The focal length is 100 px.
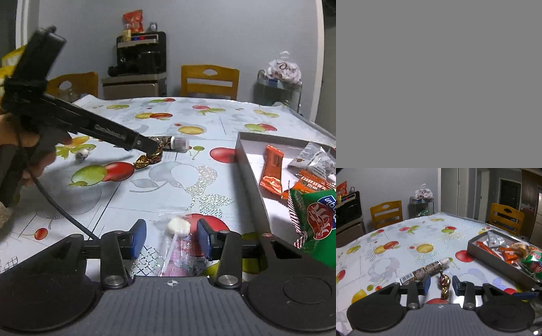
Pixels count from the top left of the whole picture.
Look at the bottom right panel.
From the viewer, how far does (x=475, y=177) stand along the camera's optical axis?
5.977 ft

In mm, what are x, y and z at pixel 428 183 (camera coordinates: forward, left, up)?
(1283, 200, 1196)

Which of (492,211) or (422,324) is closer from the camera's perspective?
(422,324)

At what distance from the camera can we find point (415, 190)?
121.0cm

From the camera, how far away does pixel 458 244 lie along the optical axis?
32.4 centimetres

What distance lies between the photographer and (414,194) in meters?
1.233

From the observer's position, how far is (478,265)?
9.34 inches

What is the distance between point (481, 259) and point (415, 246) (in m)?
0.211

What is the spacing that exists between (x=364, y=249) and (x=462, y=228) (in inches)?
17.99

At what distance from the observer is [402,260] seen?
9.98 inches

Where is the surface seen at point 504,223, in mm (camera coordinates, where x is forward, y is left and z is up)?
(889, -746, 357)

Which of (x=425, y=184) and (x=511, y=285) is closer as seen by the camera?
(x=511, y=285)

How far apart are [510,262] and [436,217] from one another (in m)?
0.535

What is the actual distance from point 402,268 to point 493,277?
8.96 inches

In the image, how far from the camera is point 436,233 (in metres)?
0.400

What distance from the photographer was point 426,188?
1.140 meters

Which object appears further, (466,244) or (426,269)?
(466,244)
